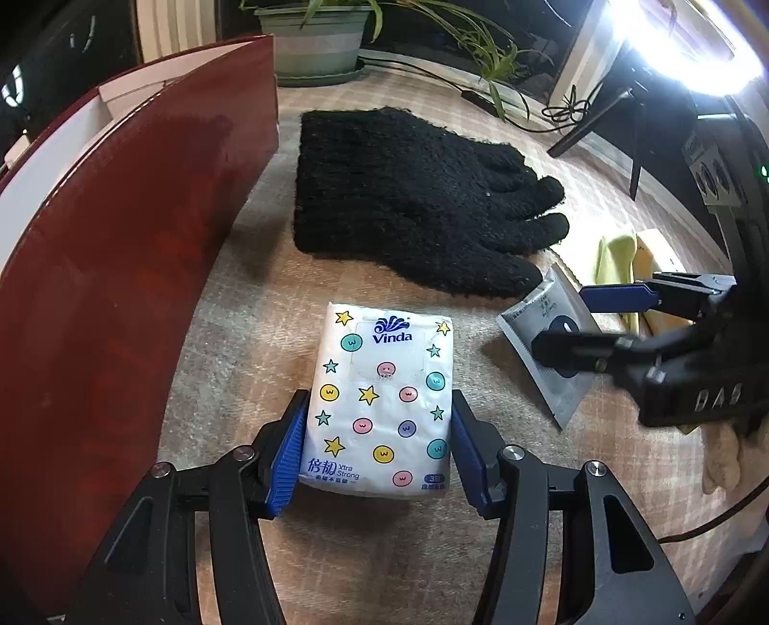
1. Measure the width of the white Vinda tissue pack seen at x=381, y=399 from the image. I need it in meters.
0.053 m
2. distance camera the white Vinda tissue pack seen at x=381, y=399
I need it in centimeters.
10.3 cm
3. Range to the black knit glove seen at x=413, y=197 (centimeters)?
14.1 cm
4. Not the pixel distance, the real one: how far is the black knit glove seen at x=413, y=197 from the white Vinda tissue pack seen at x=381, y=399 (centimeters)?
10.0 cm
